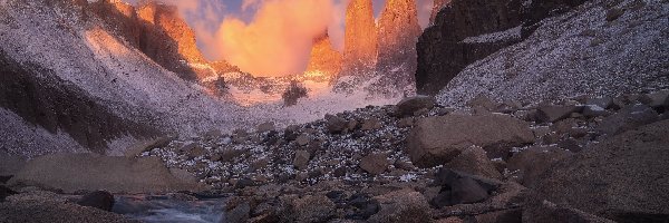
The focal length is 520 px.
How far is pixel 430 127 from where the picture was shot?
1395cm

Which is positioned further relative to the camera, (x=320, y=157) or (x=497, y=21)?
(x=497, y=21)

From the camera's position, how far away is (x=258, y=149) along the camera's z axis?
72.3ft

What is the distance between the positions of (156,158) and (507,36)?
44.8 meters

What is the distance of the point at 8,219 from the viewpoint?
577 centimetres

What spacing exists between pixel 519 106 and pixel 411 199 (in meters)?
12.8

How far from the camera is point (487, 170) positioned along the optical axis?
1057cm

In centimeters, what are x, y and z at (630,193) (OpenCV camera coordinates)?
(305, 84, 530)

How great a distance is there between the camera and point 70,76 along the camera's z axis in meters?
79.2

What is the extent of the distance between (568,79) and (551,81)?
121cm

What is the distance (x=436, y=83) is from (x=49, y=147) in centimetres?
4552

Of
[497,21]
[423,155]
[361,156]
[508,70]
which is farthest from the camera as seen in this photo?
[497,21]

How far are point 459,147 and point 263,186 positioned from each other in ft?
19.5

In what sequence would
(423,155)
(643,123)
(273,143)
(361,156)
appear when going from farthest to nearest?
(273,143) > (361,156) > (423,155) > (643,123)

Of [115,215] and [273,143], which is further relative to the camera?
[273,143]

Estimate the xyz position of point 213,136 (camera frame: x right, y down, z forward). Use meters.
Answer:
(-6.91, 1.43, 29.44)

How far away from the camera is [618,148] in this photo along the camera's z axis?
621 cm

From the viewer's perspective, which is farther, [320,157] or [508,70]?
[508,70]

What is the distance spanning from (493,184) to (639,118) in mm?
4668

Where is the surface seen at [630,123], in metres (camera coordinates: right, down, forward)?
(6.17, 0.24, 10.75)

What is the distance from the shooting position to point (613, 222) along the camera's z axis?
4.69m

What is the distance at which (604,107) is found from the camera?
15.2m

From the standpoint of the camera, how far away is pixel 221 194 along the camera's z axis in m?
15.6
